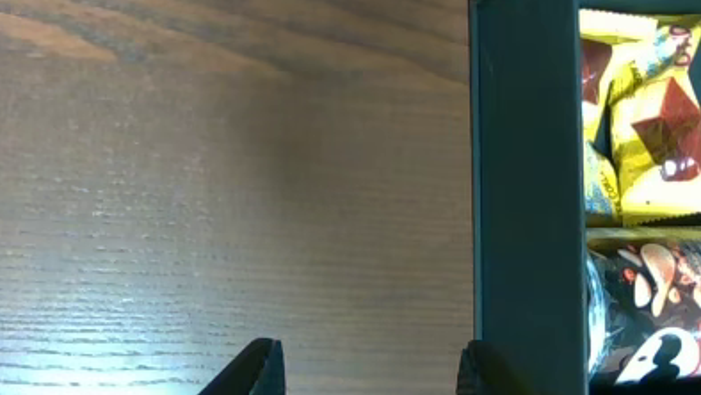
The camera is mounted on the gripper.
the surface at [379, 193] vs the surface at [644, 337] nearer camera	surface at [644, 337]
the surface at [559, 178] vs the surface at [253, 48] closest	surface at [559, 178]
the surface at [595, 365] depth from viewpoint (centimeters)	21
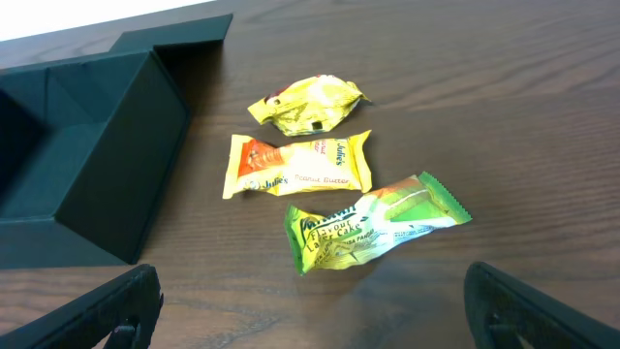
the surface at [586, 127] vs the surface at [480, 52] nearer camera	surface at [586, 127]
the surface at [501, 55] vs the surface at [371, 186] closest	surface at [371, 186]
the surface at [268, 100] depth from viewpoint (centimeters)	29
